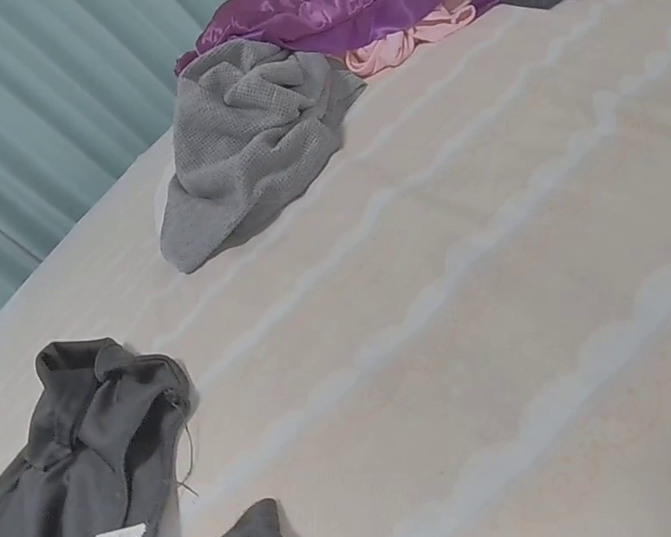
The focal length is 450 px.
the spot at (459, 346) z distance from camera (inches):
7
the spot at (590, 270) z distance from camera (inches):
6
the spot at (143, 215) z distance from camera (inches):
25
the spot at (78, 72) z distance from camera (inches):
50
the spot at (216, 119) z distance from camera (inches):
13
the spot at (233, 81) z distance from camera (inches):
14
